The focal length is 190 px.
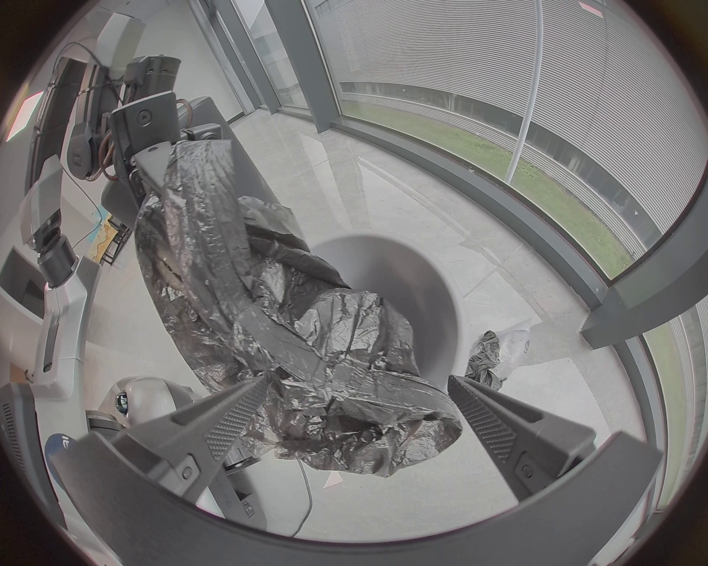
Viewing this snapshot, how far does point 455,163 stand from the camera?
0.505 metres

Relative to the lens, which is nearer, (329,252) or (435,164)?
(329,252)

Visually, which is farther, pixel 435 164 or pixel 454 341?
pixel 435 164

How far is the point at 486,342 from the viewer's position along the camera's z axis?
0.975ft

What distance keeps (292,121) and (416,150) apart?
1319 mm

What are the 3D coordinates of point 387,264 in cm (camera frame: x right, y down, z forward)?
(4.1, -2.4, 23.6)

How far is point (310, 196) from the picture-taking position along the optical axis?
25.86 inches

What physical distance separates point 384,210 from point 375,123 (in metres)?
0.559

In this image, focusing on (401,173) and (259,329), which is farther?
(401,173)

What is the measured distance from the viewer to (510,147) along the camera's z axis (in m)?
0.337

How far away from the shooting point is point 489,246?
0.411 metres

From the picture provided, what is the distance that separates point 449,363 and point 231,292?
17.3 cm

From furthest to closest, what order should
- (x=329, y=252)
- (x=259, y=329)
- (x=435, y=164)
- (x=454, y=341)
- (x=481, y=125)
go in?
(x=435, y=164)
(x=481, y=125)
(x=329, y=252)
(x=454, y=341)
(x=259, y=329)

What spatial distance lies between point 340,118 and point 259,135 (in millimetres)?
950

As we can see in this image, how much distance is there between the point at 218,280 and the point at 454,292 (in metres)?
0.182

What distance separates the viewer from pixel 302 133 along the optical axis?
101.9cm

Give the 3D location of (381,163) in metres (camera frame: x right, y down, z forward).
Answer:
(0.102, -0.462, 0.654)

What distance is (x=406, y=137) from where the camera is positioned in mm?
636

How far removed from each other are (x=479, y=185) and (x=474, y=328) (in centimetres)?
39.6

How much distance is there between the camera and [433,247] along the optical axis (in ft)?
1.476

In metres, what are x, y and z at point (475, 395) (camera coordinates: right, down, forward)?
(0.051, 0.047, 0.066)

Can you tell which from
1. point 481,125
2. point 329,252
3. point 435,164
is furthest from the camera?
point 435,164

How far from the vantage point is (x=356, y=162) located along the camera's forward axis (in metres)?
0.692
